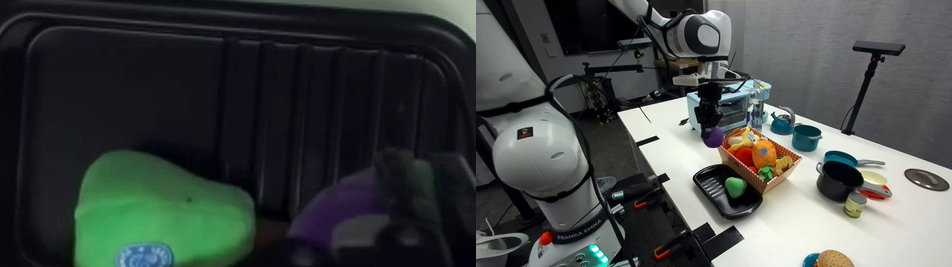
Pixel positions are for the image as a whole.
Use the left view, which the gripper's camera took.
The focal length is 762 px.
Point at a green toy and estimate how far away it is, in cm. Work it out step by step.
Location: (159, 231)
Opposite edges: (74, 228), (257, 228)
Apparent size = 257 - 74 = 183 px
Actual size ~ 7.8 cm
Distance from the camera = focal length * actual size / apparent size = 762 * 7.8 / 183 = 32.5 cm
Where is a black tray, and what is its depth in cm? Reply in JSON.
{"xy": [118, 80], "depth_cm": 37.6}
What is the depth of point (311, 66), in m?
0.36
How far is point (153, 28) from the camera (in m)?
0.36
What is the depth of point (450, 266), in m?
0.12
